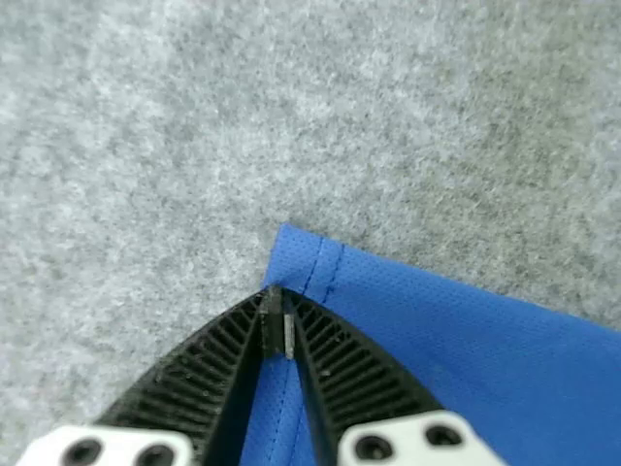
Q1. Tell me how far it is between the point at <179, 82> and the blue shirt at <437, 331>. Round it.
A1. Looks like 0.11 metres.

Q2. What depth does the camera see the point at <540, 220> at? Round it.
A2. I'd estimate 0.14 metres.

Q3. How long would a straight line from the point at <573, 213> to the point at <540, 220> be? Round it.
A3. Best guess: 0.01 metres.

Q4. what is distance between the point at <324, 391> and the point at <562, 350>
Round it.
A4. Somewhere around 0.09 metres.

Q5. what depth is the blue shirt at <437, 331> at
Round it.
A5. Around 0.14 metres.

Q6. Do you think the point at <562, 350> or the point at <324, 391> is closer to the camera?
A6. That's the point at <324, 391>.

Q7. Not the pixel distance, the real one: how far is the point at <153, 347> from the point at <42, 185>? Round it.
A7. Somewhere around 0.06 metres.

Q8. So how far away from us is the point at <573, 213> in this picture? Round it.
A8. That's 0.14 metres.

